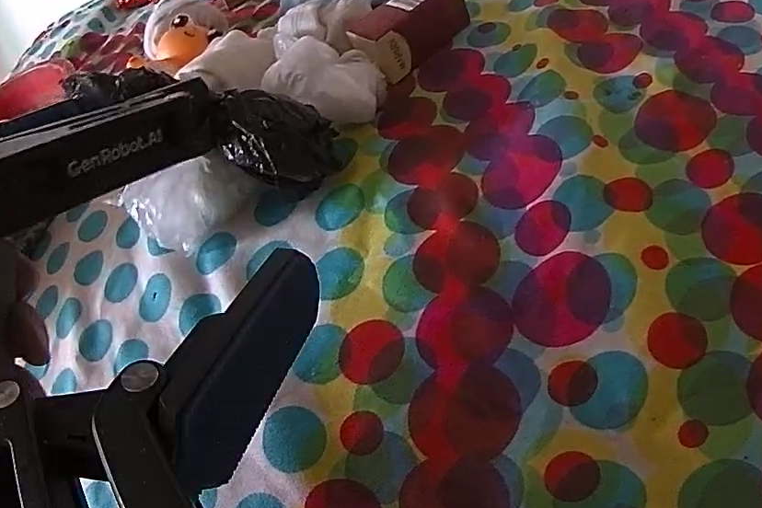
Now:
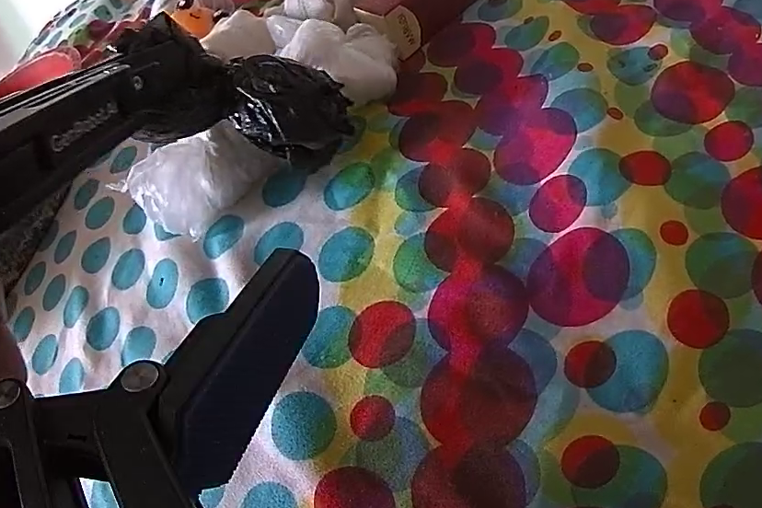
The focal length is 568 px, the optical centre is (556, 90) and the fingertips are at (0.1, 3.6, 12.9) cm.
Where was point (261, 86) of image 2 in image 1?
[255, 121]
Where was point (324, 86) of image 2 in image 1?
[313, 124]
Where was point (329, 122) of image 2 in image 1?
[319, 158]
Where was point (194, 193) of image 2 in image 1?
[188, 208]
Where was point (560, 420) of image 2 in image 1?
[543, 436]
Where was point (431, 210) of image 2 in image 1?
[419, 232]
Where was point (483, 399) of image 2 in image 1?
[469, 416]
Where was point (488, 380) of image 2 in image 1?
[473, 397]
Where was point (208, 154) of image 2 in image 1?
[202, 171]
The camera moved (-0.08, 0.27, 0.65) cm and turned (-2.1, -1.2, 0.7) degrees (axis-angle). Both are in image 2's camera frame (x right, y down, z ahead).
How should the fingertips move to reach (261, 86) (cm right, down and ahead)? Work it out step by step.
Match in image 1: (255, 121)
Lens distortion: too large to triangulate
Depth ≈ 20.0 cm
Right of the camera ≈ -11.5 cm
Down from the camera ≈ -0.1 cm
From the fingertips = (right, down, depth) − fingertips = (-11.5, -0.1, 20.0) − (0.1, 3.6, 12.9) = (-11.6, -3.7, 7.1) cm
Would the fingertips close on that exact spot? no
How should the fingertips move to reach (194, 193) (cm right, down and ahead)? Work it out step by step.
Match in image 1: (188, 208)
Lens distortion: too large to triangulate
Depth ≈ 21.1 cm
Right of the camera ≈ -16.0 cm
Down from the camera ≈ 4.6 cm
From the fingertips = (right, down, depth) − fingertips = (-16.0, 4.6, 21.1) − (0.1, 3.6, 12.9) = (-16.1, 1.0, 8.2) cm
Would the fingertips close on that exact spot? no
